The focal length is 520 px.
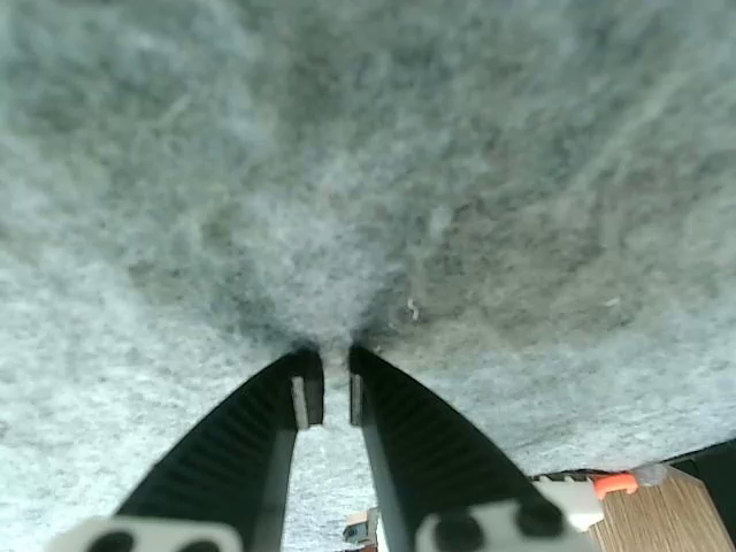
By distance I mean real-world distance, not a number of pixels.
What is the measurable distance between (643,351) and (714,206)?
60mm

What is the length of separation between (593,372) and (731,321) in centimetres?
3.3

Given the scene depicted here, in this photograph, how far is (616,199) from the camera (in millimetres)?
72

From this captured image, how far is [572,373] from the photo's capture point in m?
0.129

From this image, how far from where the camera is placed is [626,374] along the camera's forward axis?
0.141m

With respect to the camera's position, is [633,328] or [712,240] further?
[633,328]

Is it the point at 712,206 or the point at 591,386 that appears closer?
the point at 712,206

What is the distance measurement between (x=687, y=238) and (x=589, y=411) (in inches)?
3.89

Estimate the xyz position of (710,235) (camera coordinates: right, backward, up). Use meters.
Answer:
(0.055, -0.083, 0.007)

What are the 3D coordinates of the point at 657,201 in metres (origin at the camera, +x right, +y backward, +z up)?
(0.041, -0.073, 0.011)

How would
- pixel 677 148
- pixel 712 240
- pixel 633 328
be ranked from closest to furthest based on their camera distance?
pixel 677 148 < pixel 712 240 < pixel 633 328

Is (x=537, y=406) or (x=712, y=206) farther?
(x=537, y=406)

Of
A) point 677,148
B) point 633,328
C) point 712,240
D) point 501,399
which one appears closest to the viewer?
point 677,148

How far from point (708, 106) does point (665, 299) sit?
5.1 centimetres

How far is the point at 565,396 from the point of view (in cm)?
14.6

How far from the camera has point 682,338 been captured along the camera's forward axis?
124 millimetres

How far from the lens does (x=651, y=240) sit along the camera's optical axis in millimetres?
81

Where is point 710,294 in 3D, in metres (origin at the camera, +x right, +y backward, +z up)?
(0.068, -0.104, -0.003)

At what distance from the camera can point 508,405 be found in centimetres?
14.5

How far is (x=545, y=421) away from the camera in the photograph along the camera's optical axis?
166 millimetres

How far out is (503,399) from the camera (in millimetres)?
140

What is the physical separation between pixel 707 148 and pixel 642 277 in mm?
31
